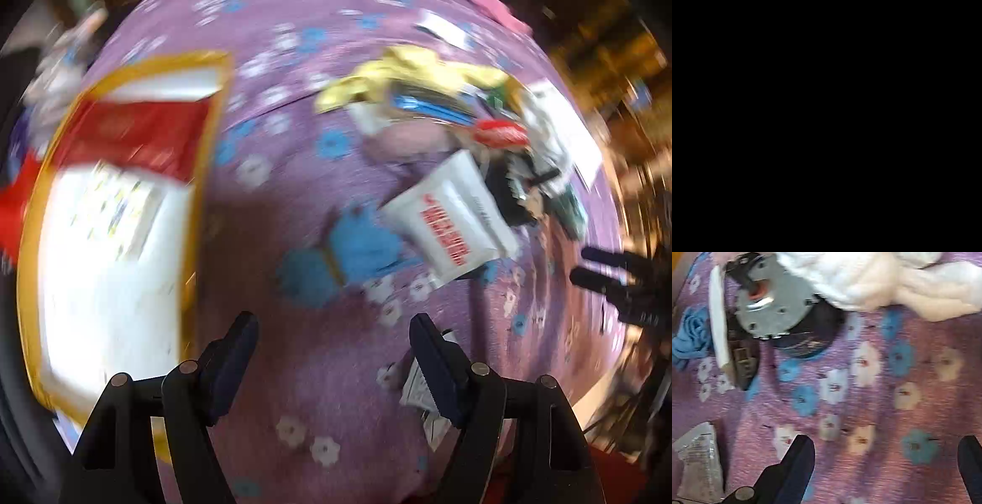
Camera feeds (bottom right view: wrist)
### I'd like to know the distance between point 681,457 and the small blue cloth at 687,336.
Approx. 12.2 cm

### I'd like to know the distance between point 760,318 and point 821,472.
Approx. 10.3 cm

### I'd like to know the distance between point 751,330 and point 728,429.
Approx. 10.5 cm

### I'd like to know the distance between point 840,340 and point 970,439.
Approx. 11.2 cm

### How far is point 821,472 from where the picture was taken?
Approx. 17.1 cm

